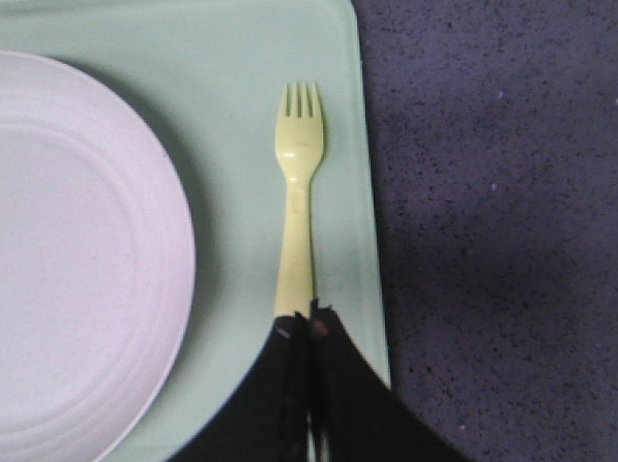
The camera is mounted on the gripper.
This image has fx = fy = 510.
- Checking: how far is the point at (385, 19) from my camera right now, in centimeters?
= 29.2
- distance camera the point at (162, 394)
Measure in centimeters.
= 26.5
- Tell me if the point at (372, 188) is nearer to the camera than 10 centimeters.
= No
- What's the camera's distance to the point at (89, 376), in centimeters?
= 26.7
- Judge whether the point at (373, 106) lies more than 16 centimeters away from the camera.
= Yes
